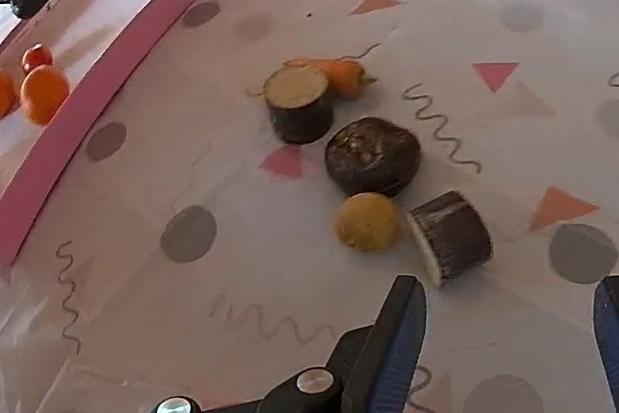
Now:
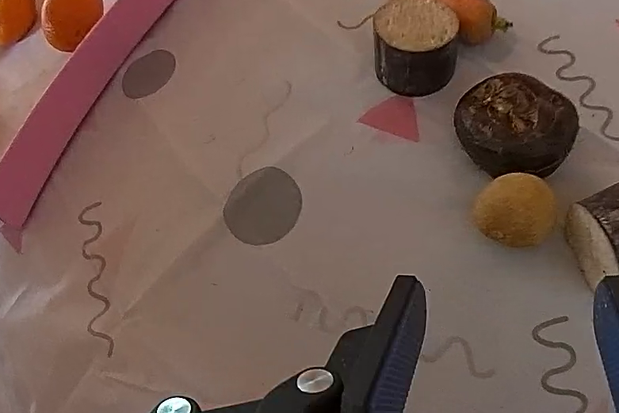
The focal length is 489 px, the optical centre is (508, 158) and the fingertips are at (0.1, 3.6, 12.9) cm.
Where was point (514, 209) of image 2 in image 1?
[357, 219]
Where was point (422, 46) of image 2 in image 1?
[296, 103]
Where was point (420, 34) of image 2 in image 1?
[296, 94]
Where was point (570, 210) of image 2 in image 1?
[407, 219]
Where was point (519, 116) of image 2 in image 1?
[367, 150]
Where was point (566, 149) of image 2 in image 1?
[410, 172]
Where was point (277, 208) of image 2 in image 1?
[199, 235]
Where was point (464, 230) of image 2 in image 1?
[334, 241]
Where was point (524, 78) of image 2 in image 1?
[376, 120]
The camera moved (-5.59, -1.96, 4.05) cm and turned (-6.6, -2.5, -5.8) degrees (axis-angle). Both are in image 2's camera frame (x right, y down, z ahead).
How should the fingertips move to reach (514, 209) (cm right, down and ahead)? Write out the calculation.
In image 1: (357, 219)
Lens distortion: small
Corrected for the turn = (357, 219) rotated by (6.6, 2.5, 5.8) degrees = (378, 148)
Parallax in x = 378 - 514 = -136 px
Pixels from centre = 378 - 508 = -130 px
Depth = (focal length * move right - pixels from centre * move ahead) / parallax = (489 * (-5.59) - (-130) * 4.05) / (-136) = (-2733.51 - (-526.5)) / (-136) = -2207.01 / (-136) = 16.2 cm
Right of the camera = (x - centre x) * depth / focal length = (514 - 508) * 16.2 / 489 = 0.2 cm
Down from the camera = (y - centre y) * depth / focal length = (209 - 158) * 16.2 / 489 = 1.7 cm
Offset = (right, down, depth) - fingertips = (0.2, 1.7, 16.2) - (0.1, 3.6, 12.9) = (0.1, -1.9, 3.3) cm
Would closing now pinch that exact spot? no
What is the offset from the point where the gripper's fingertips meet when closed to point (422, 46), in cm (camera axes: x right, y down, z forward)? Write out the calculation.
In image 1: (296, 103)
Lens distortion: too large to triangulate
Depth by eye ≈ 18.0 cm
Right of the camera ≈ -3.3 cm
Down from the camera ≈ -4.2 cm
Offset = (right, down, depth) - fingertips = (-3.3, -4.2, 18.0) - (0.1, 3.6, 12.9) = (-3.4, -7.8, 5.1) cm
Would closing now pinch that exact spot? no
